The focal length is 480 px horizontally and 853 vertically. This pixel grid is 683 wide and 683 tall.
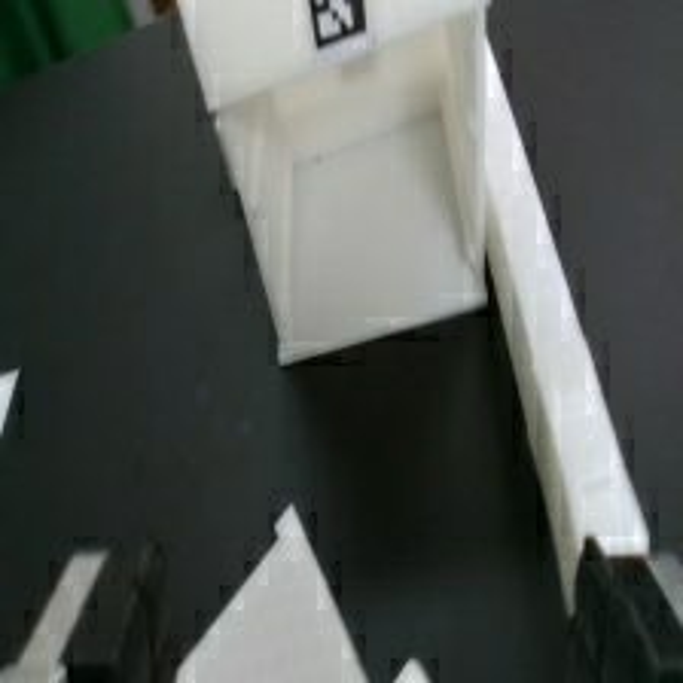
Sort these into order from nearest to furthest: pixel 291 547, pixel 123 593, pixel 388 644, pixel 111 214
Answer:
pixel 123 593 → pixel 291 547 → pixel 388 644 → pixel 111 214

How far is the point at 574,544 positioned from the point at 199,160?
0.29 m

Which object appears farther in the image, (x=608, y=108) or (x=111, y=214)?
(x=111, y=214)

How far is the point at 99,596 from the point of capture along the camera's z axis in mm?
74

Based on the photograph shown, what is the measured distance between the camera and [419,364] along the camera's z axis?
0.24 metres

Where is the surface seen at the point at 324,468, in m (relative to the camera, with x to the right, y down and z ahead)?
(-0.011, 0.036, 0.235)

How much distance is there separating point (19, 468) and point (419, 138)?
0.26 meters

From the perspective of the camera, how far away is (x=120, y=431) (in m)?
0.27

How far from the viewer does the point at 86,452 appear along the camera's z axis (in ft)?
0.89

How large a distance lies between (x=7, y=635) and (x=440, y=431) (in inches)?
8.73

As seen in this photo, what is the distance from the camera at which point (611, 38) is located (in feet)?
1.01

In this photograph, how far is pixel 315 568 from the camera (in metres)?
0.17

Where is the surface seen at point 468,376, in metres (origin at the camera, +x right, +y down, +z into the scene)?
(0.060, 0.011, 0.236)

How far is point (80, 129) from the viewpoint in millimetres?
411

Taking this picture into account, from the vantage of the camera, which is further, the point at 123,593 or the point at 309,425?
the point at 309,425

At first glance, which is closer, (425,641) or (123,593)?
(123,593)

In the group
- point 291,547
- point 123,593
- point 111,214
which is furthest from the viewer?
point 111,214

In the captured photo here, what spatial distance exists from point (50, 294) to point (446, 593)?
0.29 meters

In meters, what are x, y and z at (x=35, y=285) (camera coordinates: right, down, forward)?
(-0.221, -0.020, 0.344)

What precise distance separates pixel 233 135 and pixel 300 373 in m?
0.08

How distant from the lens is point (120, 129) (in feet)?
1.30

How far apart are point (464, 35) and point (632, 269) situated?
0.11m

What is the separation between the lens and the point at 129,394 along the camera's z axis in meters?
0.28
